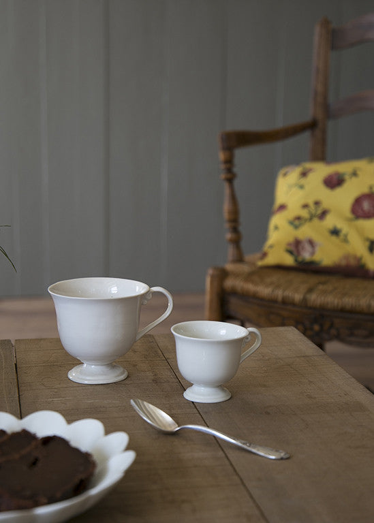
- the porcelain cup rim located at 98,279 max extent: 0.10 metres
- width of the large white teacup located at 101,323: 0.10 metres
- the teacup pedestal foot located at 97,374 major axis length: 0.06 metres
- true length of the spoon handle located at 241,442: 0.09 metres
